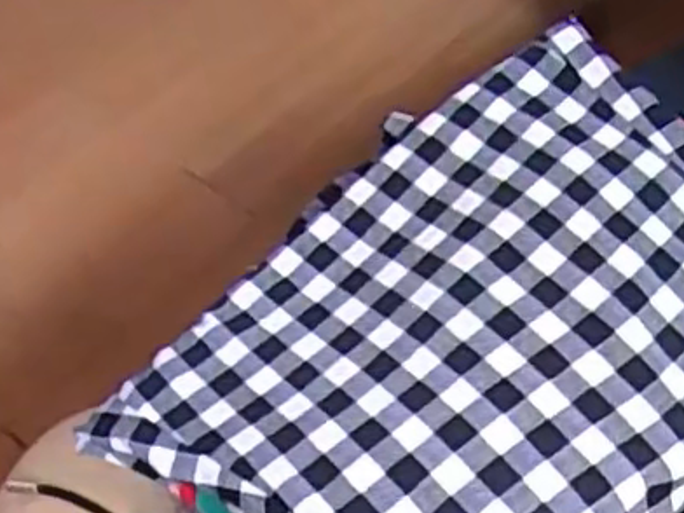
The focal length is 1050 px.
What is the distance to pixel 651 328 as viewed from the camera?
0.441 m

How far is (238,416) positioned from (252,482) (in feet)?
0.116

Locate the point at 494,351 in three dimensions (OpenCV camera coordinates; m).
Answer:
(0.063, 0.040, 0.430)

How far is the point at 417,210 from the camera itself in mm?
493

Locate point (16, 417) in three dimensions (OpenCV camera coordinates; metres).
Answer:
(-0.355, 0.178, 1.159)

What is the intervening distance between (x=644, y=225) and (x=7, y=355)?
1.015 meters

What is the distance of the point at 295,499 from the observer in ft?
1.363

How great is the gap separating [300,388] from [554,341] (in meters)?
0.111

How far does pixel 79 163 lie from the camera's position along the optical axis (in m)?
1.430

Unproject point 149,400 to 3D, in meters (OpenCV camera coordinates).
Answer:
(-0.087, 0.065, 0.475)

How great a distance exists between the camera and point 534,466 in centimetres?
40.2

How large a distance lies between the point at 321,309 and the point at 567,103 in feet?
0.519

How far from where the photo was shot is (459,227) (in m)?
0.475

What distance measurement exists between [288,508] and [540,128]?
0.216m

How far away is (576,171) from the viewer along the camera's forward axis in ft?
1.585

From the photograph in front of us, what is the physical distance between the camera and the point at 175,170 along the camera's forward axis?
1430 millimetres

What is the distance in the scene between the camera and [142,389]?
478 mm
